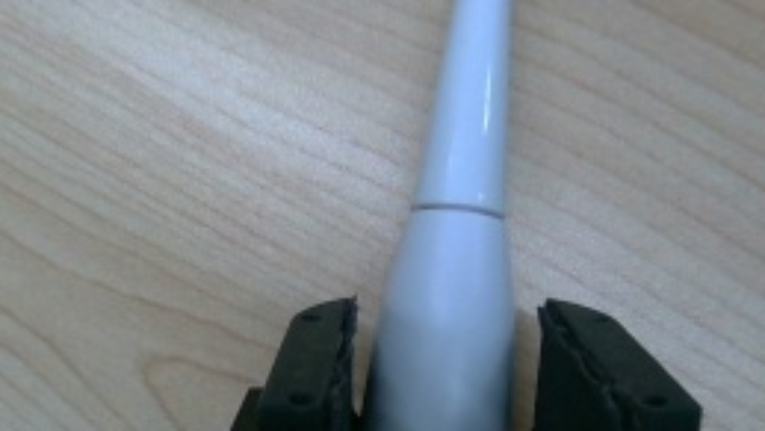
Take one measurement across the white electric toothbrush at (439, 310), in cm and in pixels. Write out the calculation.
True size: about 1.9 cm
Edge pixels: (381, 305), (513, 318)
Size in pixels = sqrt((513 - 381)^2 + (318 - 305)^2) = 133 px
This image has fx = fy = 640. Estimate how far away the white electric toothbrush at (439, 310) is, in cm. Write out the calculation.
Depth = focal length * true size / size in pixels = 640 * 1.9 / 133 = 9.1 cm
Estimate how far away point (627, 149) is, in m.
0.118
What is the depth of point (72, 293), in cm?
12.2
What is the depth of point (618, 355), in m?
0.080
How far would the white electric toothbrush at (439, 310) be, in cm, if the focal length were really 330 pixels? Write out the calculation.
Depth = focal length * true size / size in pixels = 330 * 1.9 / 133 = 4.7 cm
